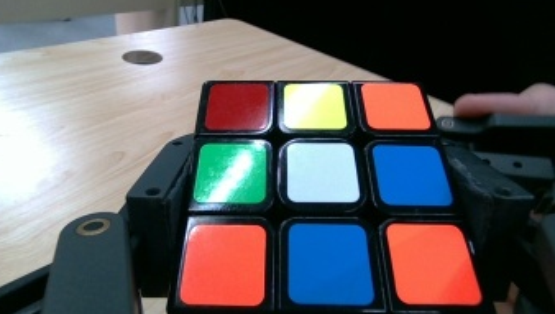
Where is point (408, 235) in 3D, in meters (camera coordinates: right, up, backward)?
(0.028, -0.017, -0.076)

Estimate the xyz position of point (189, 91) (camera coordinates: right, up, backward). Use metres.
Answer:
(-0.099, 0.074, -0.396)

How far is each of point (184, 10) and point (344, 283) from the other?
202.3cm

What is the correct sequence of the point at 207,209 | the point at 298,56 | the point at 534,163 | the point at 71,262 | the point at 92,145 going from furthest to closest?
the point at 298,56, the point at 92,145, the point at 534,163, the point at 207,209, the point at 71,262

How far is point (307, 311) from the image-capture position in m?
0.069

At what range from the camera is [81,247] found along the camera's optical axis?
0.209 feet

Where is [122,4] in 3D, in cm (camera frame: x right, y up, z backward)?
(-72.9, 71.8, -163.6)

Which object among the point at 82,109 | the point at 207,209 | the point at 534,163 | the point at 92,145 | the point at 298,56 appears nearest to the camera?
the point at 207,209

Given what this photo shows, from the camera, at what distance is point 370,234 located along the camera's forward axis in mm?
77

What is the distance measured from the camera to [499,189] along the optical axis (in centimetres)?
7.3

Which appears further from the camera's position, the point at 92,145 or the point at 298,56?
the point at 298,56

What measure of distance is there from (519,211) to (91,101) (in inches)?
14.38

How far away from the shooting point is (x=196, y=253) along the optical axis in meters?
0.076

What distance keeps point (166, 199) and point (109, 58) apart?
425 mm

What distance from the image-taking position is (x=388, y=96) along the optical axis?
0.105 metres

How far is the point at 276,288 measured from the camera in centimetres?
7.1

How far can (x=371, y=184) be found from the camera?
84 mm

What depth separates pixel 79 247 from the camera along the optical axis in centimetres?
6.4

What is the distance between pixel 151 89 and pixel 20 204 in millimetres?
191

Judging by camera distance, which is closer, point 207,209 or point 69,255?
point 69,255

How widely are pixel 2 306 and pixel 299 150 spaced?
0.068 m

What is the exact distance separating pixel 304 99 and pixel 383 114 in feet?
0.073

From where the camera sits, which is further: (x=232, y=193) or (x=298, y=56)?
(x=298, y=56)
